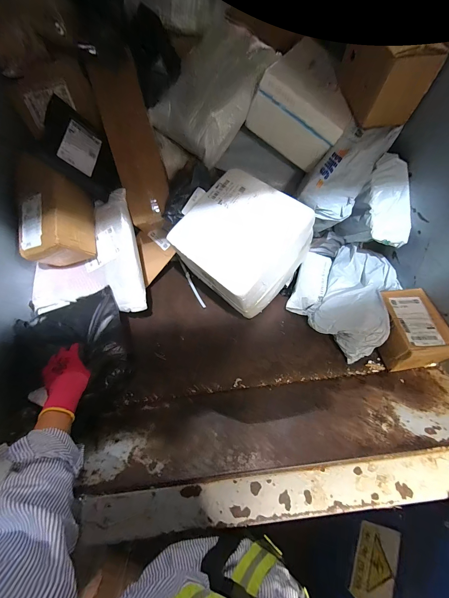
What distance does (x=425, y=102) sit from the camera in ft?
1.812

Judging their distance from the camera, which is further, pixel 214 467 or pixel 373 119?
pixel 373 119

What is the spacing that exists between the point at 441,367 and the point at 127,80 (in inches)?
39.23

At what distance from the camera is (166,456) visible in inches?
18.83

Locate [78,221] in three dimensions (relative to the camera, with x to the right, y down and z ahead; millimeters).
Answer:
(-356, -190, 623)

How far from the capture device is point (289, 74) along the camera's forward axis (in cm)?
59.1

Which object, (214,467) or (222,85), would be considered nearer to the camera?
(214,467)

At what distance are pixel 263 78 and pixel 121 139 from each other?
0.363m

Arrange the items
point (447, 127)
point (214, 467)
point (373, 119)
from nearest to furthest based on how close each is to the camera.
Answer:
point (214, 467)
point (447, 127)
point (373, 119)

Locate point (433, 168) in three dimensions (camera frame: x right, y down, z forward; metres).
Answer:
(0.460, -0.286, 0.563)

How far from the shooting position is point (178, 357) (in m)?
0.669

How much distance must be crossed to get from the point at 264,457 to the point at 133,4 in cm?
101.3

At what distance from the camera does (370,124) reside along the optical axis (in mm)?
593

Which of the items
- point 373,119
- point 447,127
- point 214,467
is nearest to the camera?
point 214,467

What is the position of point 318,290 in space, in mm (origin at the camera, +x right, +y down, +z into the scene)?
(263, -24, 713)

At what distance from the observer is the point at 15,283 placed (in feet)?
2.043

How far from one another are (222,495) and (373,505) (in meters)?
0.245

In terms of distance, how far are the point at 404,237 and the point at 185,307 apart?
0.593m

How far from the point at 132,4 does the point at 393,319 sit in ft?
3.092

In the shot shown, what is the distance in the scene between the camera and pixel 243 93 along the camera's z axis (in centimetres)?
62.4

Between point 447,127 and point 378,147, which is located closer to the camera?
point 447,127

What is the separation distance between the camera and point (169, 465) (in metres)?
0.464

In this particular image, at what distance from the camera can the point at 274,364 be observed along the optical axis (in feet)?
2.123
